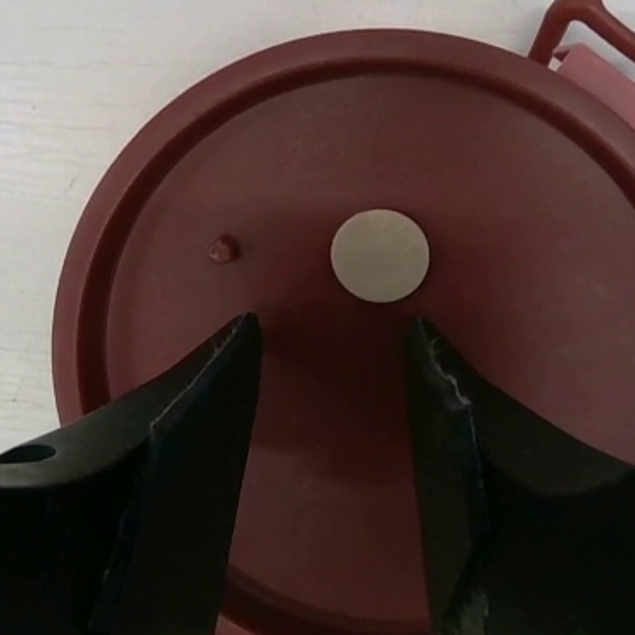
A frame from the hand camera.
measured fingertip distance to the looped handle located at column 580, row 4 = 3.9 in.
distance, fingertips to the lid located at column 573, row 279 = 2.1 in.
